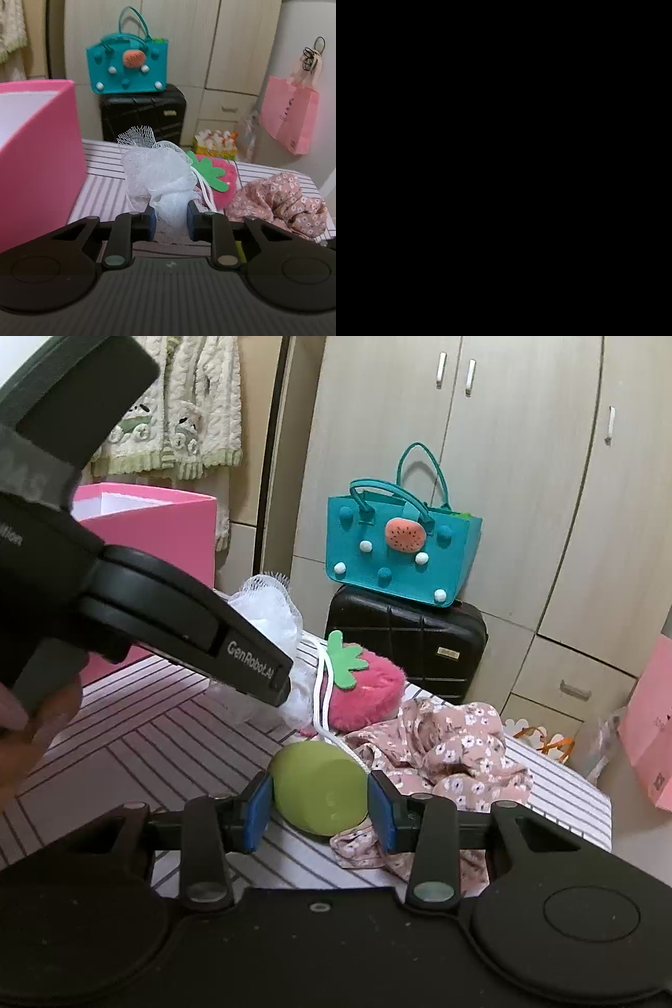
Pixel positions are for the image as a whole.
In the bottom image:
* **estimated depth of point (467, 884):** 13.3 centimeters
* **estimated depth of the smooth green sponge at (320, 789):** 13.5 centimeters
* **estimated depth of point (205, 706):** 22.7 centimeters
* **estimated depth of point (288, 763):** 13.9 centimeters
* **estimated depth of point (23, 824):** 12.4 centimeters
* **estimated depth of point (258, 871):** 14.3 centimeters
